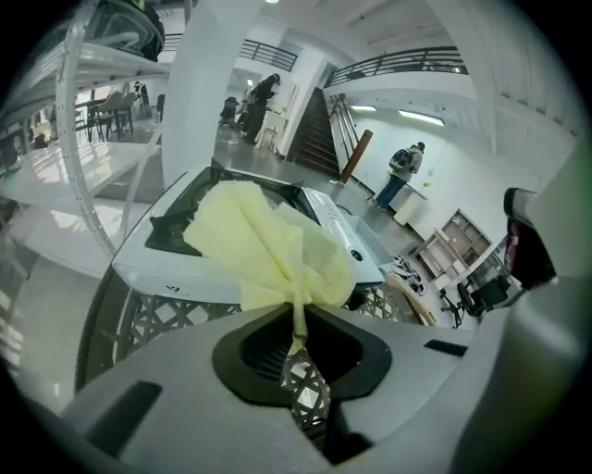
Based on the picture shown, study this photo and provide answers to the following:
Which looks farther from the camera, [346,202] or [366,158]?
[366,158]

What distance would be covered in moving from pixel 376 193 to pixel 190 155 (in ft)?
11.44

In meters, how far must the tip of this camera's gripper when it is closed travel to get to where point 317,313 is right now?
0.02

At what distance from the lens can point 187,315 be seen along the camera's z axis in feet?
0.44

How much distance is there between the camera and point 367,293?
258 mm

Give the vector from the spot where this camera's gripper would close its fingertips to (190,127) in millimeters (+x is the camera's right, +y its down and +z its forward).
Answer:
(-481, -533, 334)

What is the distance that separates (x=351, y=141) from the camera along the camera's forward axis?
9.419ft

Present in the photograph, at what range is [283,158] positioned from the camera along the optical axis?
8.047 ft

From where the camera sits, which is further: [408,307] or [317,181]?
[317,181]

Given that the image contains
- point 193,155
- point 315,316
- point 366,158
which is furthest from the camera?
point 366,158

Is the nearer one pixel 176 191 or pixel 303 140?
pixel 176 191

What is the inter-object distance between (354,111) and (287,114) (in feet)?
10.01

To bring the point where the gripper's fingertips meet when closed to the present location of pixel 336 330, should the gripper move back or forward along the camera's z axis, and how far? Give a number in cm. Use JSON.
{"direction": "back", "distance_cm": 4.1}

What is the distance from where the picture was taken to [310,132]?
287.7 centimetres

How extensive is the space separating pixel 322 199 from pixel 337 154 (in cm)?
362.3

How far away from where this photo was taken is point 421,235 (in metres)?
2.21

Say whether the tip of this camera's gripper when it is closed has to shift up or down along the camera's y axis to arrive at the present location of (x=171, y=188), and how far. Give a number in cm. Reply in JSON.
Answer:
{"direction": "up", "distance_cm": 11.9}

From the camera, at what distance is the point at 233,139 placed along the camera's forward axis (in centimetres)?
252.6

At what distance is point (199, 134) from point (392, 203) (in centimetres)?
354.1

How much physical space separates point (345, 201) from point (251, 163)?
5.419 feet

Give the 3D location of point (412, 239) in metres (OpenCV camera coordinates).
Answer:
(2.307, 0.104, 2.294)

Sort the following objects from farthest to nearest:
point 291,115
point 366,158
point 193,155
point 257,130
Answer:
1. point 366,158
2. point 257,130
3. point 291,115
4. point 193,155

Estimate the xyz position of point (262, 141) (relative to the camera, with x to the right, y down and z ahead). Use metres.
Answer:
(-0.727, -2.036, 2.687)

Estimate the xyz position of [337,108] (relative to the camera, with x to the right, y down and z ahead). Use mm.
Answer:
(1252, -3769, 3264)

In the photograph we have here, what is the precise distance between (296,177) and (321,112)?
309.2cm

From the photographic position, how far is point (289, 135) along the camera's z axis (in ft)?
7.25

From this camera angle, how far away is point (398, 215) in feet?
8.43
